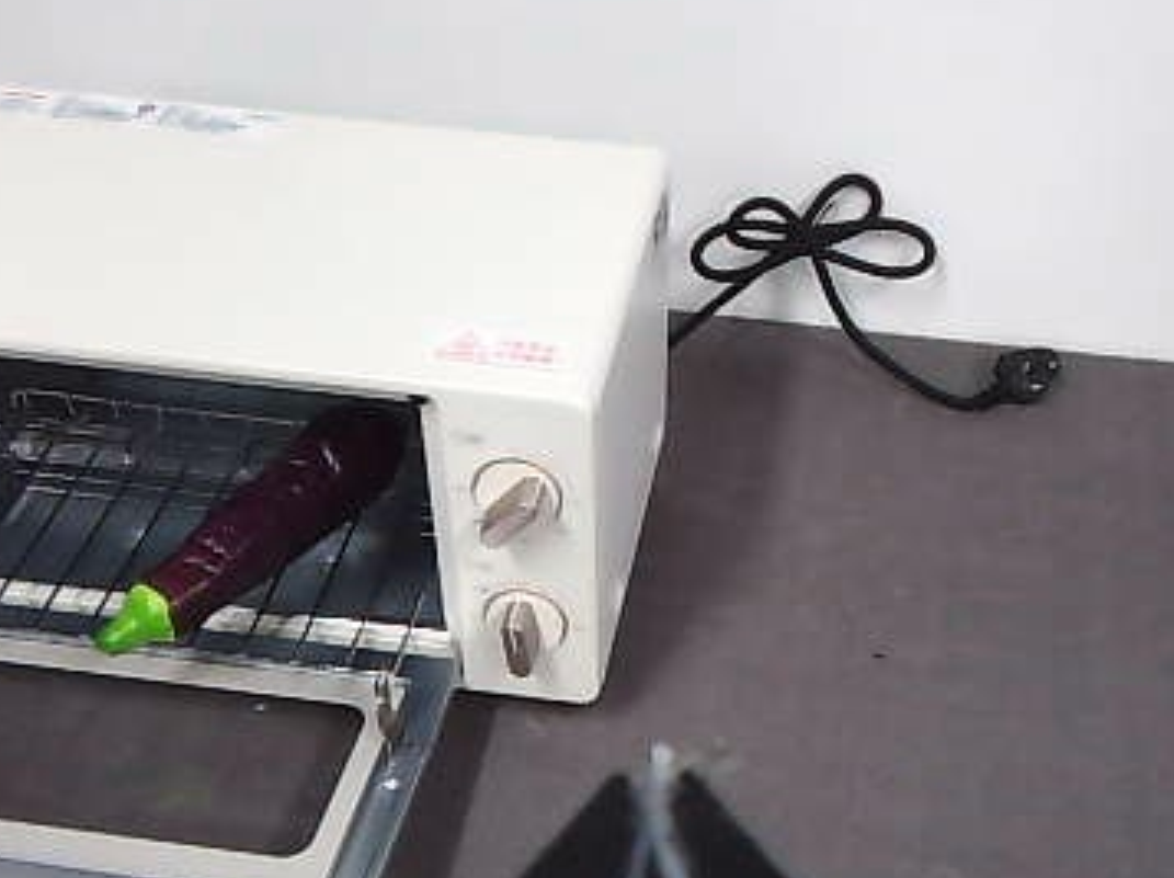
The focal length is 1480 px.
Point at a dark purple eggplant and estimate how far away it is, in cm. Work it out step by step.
Location: (254, 531)
Edges: (225, 500), (285, 566)
Apparent size = √((285 - 225)² + (566 - 500)²) = 89 px
Physical size ≈ 3.8 cm
Distance = focal length · physical size / apparent size = 1480 · 3.8 / 89 = 63.2 cm
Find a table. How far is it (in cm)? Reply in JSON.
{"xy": [1159, 662], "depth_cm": 75.6}
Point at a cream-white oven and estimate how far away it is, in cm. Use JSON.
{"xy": [241, 198], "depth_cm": 66.7}
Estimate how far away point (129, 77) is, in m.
0.925
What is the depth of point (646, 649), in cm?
74.9
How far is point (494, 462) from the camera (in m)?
0.590
